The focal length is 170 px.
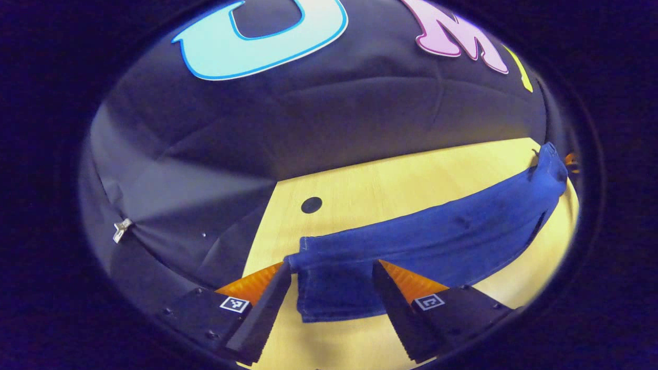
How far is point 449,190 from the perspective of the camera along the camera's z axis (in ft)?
0.994

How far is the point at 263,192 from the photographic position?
0.500 metres

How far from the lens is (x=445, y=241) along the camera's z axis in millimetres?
210

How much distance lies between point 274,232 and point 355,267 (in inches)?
8.10

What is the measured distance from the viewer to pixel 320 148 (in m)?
0.393

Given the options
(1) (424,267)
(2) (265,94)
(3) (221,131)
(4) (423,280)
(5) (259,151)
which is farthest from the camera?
(5) (259,151)

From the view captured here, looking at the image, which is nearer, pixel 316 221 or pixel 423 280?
pixel 423 280

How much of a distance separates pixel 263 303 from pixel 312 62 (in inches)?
12.87

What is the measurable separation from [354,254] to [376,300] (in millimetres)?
95

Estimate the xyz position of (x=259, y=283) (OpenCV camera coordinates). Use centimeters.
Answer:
(-5.3, 8.4, 9.9)

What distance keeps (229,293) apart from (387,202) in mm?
325

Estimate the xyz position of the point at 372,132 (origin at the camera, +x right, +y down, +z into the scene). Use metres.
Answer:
(0.096, -0.134, 0.352)

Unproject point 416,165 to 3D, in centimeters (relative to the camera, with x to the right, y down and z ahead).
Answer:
(23.2, -6.2, 40.2)

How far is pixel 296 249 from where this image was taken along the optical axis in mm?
300

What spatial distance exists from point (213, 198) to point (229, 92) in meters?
0.339

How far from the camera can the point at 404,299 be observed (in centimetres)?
7.1

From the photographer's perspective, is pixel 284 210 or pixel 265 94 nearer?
pixel 265 94

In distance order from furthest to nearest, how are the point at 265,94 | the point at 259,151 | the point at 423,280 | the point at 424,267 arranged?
the point at 259,151 → the point at 265,94 → the point at 424,267 → the point at 423,280

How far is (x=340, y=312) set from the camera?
17.0 centimetres

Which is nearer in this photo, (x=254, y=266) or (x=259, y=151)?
(x=254, y=266)

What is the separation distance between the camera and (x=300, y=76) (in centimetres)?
21.8

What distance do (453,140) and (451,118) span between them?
0.102 metres

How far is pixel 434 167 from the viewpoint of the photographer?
37.4 centimetres
